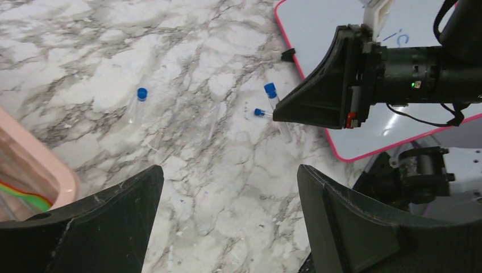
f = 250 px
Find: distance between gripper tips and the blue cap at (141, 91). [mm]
229
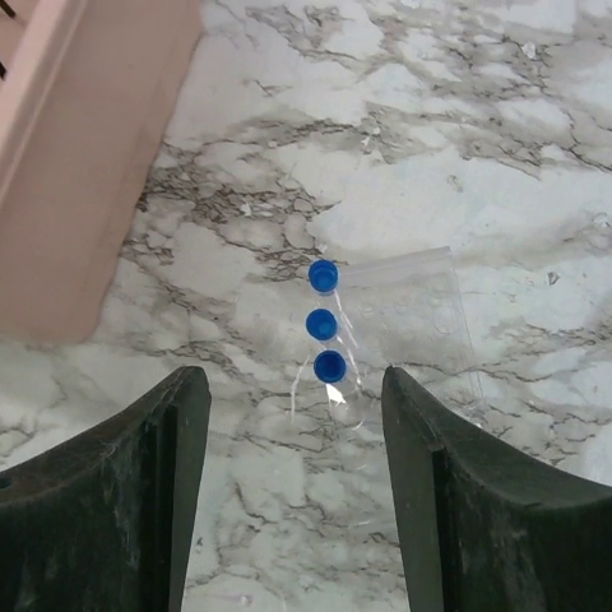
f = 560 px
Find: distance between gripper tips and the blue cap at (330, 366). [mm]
81
